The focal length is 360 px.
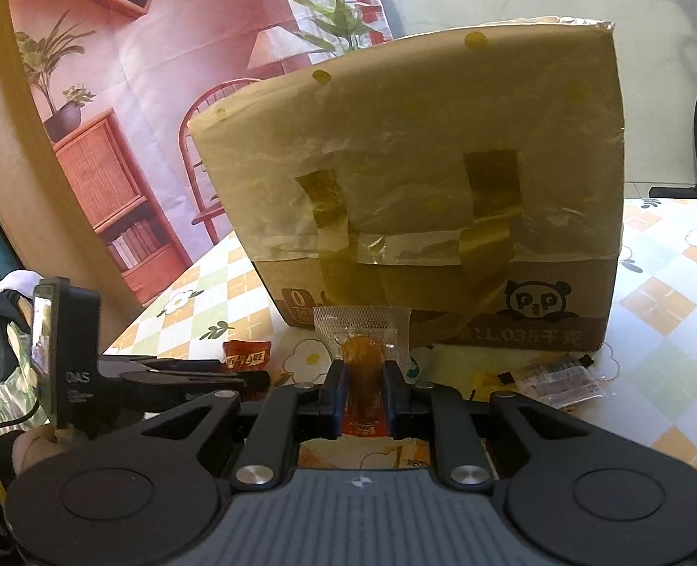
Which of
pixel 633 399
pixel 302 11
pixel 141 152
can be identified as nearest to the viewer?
pixel 633 399

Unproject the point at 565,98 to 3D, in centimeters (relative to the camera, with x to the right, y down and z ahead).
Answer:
(9.9, -8.6, 13.1)

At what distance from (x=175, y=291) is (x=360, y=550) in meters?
0.580

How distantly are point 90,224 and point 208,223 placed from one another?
374mm

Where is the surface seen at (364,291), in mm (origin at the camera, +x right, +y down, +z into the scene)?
(11, 6, 255)

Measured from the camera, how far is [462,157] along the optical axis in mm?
176

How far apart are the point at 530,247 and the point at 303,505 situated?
0.611 ft

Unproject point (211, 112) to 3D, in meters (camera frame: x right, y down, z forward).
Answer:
(-0.100, -0.122, 0.230)

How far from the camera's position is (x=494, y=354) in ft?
0.832

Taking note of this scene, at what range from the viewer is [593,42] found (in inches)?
4.23

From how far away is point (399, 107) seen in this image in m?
0.172

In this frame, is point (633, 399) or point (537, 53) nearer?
point (537, 53)

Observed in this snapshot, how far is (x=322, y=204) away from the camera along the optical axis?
239mm

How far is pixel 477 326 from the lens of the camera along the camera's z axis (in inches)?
9.83

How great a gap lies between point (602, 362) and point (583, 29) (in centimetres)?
21.0

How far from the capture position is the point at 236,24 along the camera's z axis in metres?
0.881

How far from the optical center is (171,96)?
34.01 inches

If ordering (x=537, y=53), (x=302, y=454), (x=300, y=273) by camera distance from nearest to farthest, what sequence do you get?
(x=537, y=53) < (x=302, y=454) < (x=300, y=273)

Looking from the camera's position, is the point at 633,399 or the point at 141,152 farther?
the point at 141,152

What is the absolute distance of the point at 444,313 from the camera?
231 millimetres

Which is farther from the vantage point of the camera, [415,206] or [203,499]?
[415,206]

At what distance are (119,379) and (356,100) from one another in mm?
218

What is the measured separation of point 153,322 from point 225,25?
0.926 m
